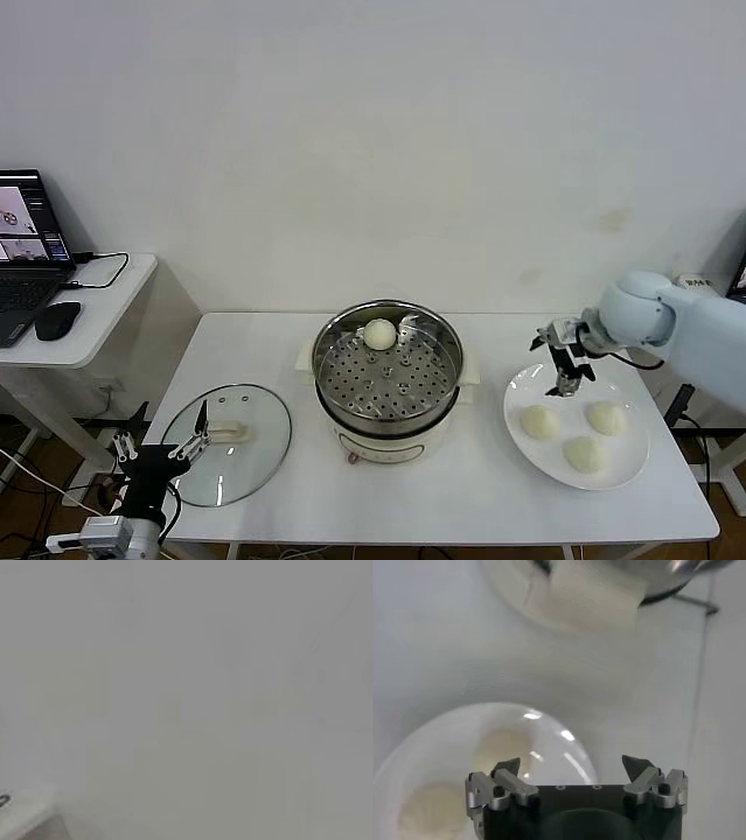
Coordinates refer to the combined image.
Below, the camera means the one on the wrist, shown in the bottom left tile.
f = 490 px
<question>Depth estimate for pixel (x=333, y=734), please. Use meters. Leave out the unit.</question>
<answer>0.665</answer>
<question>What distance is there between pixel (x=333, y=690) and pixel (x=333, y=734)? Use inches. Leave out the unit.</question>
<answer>2.3</answer>
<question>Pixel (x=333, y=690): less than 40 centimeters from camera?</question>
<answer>no</answer>
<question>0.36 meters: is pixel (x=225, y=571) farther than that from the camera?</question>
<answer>yes</answer>
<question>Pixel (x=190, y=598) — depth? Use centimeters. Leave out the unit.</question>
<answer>69.0</answer>
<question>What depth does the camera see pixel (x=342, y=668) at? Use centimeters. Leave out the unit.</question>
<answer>66.2</answer>
